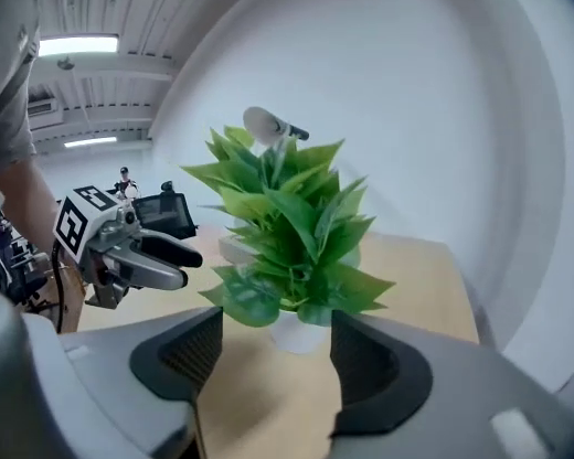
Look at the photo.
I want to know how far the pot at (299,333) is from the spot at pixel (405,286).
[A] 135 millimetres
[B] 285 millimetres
[B]
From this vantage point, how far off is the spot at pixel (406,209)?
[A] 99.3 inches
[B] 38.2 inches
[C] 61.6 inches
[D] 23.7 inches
[D]
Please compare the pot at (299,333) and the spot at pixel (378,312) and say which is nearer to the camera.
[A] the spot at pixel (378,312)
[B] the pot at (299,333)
[B]
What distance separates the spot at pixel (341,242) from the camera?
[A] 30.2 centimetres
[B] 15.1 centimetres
[B]
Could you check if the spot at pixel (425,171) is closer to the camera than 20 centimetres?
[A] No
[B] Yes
[A]
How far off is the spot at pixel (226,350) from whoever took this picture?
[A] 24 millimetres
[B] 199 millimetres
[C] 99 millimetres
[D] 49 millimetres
[B]
